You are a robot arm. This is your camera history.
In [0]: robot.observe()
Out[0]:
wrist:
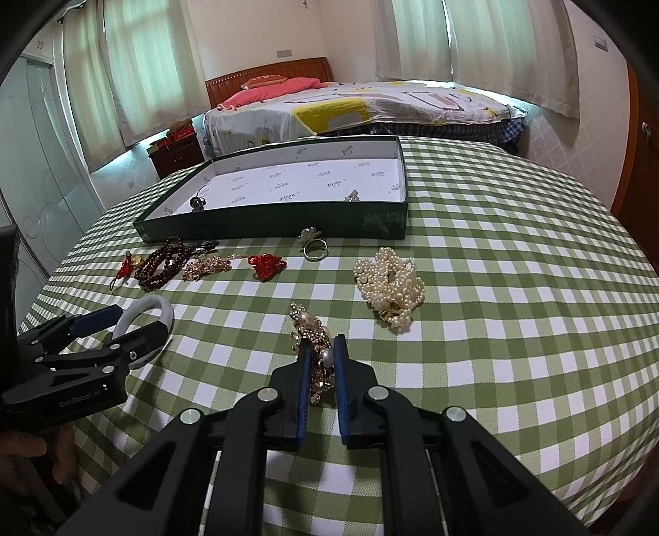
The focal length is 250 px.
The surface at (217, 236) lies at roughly 24.3 centimeters from the camera.
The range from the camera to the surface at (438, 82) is 120.8 centimeters.
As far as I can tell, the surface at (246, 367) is 14.0 centimeters from the camera.
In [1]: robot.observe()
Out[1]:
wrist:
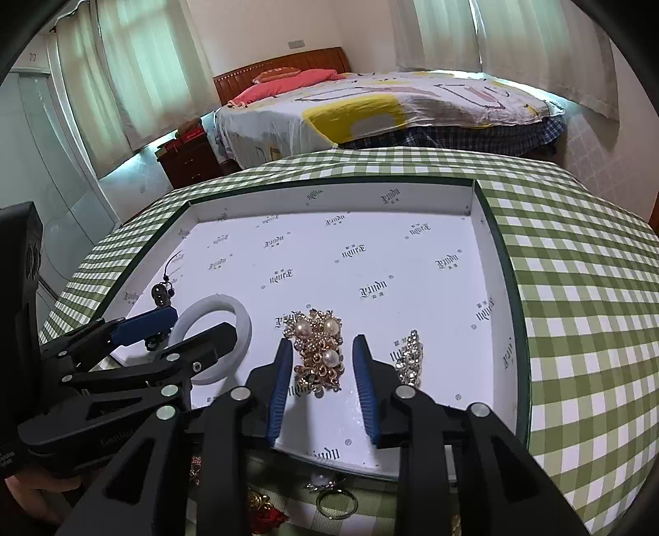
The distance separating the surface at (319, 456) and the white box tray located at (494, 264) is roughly 14.8 centimeters.
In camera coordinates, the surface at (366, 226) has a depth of 21.1 centimeters.
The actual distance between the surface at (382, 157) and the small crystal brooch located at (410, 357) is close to 34.4 centimeters.
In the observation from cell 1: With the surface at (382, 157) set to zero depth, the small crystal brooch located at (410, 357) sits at -24.0 centimeters.
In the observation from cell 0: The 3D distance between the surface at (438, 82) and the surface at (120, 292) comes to 203.2 centimeters.
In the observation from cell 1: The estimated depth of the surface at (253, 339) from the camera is 16.0 centimeters.
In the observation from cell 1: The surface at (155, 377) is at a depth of 8.3 centimeters.
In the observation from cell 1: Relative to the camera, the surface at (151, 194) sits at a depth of 197.3 centimeters.
